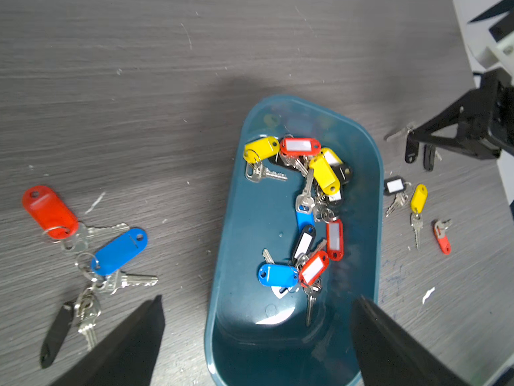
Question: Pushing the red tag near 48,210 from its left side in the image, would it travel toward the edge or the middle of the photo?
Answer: The middle.

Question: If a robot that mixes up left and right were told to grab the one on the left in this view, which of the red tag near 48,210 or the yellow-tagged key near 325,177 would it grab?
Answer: The yellow-tagged key.

